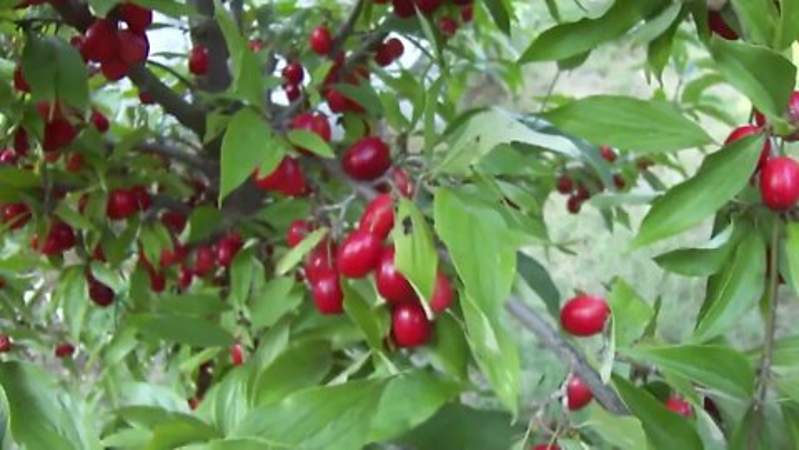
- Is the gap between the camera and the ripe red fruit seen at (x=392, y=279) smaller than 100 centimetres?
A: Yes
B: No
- A
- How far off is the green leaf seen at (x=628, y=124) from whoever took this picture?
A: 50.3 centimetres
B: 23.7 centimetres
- A
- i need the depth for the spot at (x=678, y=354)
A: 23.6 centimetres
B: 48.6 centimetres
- B
